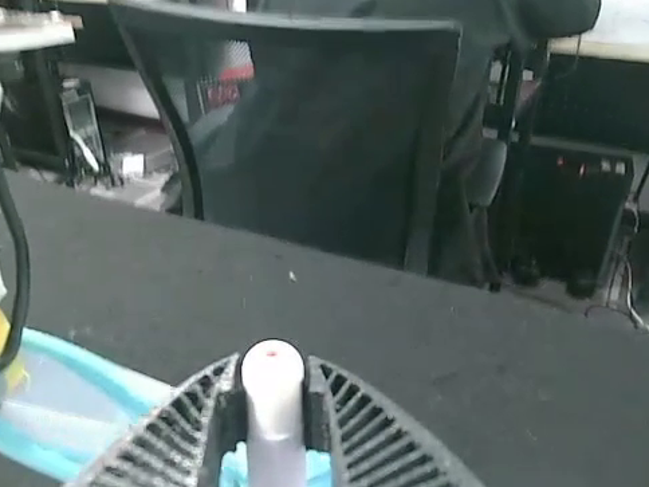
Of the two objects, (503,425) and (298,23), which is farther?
(298,23)

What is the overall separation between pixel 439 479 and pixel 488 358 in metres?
0.354

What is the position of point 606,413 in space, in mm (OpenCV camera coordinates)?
(182, 110, 384)

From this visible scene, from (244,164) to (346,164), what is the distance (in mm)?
144

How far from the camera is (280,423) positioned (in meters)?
0.126

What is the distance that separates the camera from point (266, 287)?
0.499m

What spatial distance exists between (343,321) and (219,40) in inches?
16.14

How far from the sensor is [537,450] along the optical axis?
1.188ft

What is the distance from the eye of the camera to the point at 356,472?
93 mm

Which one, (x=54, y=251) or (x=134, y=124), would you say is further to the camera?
(x=134, y=124)

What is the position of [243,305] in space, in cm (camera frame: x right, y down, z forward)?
(-6.5, 4.9, 48.1)

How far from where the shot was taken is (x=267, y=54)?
710 mm

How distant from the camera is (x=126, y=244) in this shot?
55.6 cm

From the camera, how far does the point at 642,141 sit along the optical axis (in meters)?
1.337

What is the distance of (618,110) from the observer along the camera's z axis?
131.4cm

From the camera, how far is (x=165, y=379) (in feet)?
1.361

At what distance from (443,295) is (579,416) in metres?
0.141

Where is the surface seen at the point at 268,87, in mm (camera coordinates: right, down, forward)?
(-66, -185, 734)

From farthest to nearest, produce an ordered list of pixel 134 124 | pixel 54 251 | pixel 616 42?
pixel 134 124 > pixel 616 42 > pixel 54 251

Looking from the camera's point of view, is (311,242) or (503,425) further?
(311,242)

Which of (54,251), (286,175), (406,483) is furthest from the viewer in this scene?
(286,175)

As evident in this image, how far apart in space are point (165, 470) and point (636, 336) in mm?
435

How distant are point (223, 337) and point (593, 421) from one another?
0.260 meters
